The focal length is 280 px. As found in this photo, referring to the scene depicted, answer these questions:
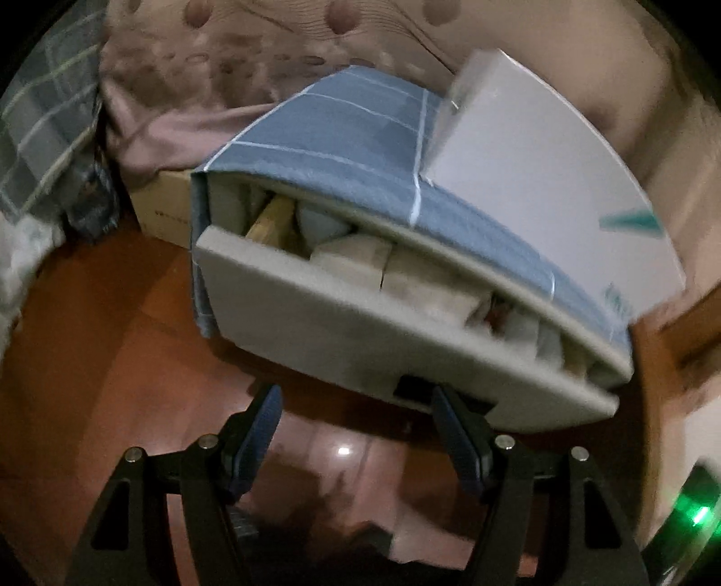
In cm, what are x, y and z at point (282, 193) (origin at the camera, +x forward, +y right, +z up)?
(17.4, -5.1, 8.0)

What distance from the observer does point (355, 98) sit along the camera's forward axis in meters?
0.254

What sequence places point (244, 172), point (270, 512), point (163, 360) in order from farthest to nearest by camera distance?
point (163, 360), point (270, 512), point (244, 172)

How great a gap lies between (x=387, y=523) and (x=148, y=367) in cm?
59.5

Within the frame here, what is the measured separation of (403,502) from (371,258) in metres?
0.491

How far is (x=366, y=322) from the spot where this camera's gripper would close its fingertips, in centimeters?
4.6

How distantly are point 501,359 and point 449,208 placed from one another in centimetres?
11.6

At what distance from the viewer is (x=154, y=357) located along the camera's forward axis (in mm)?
484

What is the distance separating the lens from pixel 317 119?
0.673 ft

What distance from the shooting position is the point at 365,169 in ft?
0.604

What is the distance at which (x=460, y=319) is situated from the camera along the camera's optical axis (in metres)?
0.224

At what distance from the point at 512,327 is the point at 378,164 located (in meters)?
0.227

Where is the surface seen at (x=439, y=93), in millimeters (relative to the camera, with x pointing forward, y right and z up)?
(360, 144, 379)

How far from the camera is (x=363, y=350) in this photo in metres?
0.201

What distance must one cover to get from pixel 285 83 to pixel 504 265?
51.9 cm

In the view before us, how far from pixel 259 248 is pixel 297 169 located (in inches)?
2.24

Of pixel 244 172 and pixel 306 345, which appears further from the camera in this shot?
pixel 306 345

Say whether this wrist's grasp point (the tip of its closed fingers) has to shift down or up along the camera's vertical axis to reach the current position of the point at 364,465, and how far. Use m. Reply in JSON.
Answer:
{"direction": "down", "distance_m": 0.265}

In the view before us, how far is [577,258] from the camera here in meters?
0.188

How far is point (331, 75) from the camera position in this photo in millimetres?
284

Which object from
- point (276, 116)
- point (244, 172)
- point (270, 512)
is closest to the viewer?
point (244, 172)

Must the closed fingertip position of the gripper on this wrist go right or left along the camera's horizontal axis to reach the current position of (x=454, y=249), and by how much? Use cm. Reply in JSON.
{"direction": "right", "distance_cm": 6.9}

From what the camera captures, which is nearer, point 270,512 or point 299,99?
point 299,99

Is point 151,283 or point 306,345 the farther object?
point 151,283

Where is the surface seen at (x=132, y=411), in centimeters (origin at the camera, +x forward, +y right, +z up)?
(41.6, -47.6, -21.4)

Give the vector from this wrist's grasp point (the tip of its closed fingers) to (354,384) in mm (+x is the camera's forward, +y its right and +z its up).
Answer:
(142, -2, -39)

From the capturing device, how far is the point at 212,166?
146 millimetres
